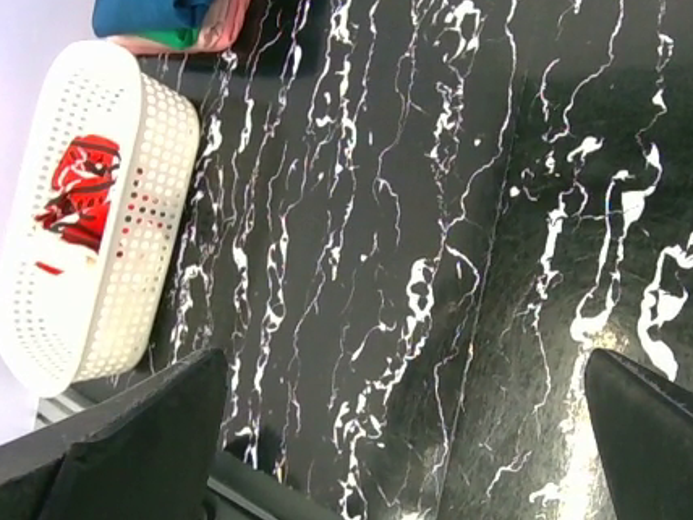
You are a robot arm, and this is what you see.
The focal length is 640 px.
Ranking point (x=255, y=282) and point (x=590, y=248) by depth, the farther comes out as point (x=255, y=282).
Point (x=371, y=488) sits 460 millimeters from the camera.
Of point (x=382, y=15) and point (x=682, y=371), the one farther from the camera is point (x=382, y=15).
